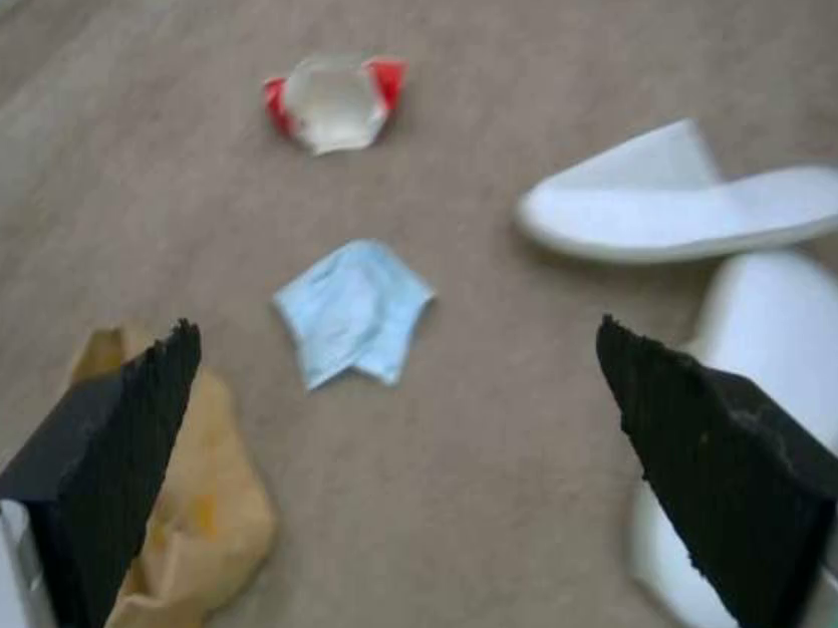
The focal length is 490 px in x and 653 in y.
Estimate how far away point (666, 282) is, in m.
0.415
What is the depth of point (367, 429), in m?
0.374
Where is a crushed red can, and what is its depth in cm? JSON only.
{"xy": [332, 104], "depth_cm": 52.2}
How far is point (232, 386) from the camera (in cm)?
40.0
